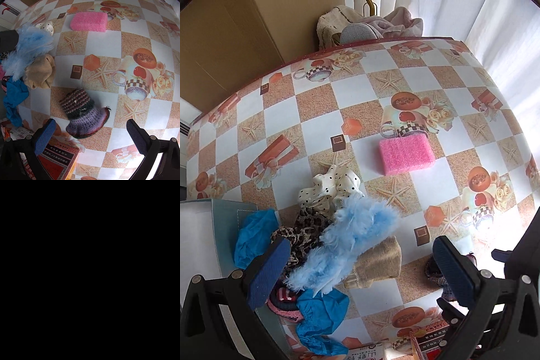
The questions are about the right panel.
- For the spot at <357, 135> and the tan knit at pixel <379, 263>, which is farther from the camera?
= spot at <357, 135>
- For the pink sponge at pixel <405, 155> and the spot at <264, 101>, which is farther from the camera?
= spot at <264, 101>
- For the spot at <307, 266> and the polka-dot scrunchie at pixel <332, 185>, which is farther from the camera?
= polka-dot scrunchie at pixel <332, 185>
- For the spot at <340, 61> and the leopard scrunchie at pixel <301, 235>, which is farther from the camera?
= spot at <340, 61>
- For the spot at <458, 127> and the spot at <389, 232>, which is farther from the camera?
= spot at <458, 127>
